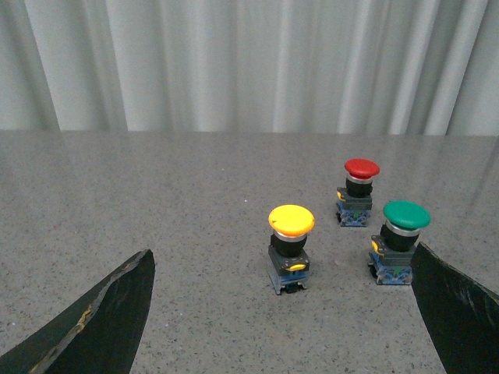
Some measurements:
An arrow drawn on the photo from the yellow cap at [290, 220] to the green button at [406, 214] points which way horizontally, right or left?
(A) right
(B) left
-> A
If the camera were centred on the green button at [406, 214] and should pan to centre the yellow cap at [290, 220], which pan direction would be an error, left or right?
(A) left
(B) right
-> B
